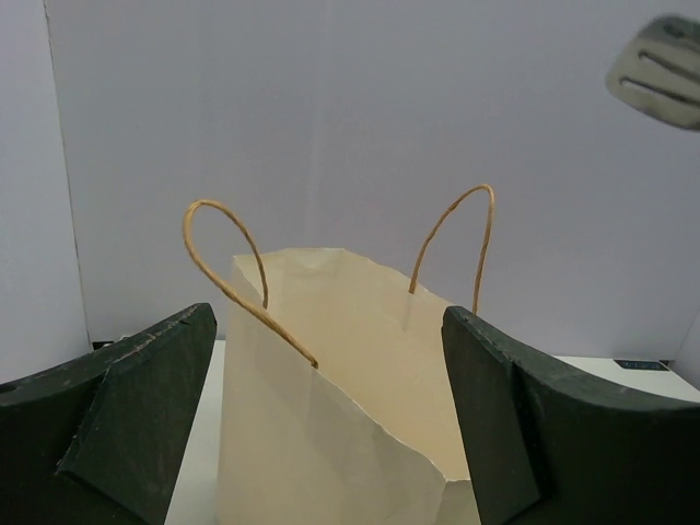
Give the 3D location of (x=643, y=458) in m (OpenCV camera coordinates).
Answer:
(0.037, 0.024, 0.053)

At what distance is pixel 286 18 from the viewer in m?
0.60

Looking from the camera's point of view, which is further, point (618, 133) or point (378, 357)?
point (618, 133)

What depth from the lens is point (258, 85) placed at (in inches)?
24.98

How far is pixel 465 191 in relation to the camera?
2.399 ft

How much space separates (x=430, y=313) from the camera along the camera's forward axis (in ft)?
1.18

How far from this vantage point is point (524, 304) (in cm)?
83.7

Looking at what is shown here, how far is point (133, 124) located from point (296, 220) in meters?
0.28

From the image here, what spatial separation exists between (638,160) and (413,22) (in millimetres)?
460

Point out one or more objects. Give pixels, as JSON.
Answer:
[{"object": "bag", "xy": [339, 383]}]

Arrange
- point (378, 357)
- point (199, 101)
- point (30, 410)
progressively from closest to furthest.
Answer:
point (30, 410) < point (378, 357) < point (199, 101)

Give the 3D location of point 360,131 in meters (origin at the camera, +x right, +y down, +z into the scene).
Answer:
(0.029, -0.212, 0.675)

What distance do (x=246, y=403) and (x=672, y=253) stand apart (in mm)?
877

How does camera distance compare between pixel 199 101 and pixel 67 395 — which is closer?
pixel 67 395

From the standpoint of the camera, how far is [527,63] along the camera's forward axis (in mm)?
657

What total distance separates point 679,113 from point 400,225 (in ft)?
1.79

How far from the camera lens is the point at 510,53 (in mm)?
649

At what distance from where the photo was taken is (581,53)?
2.158ft
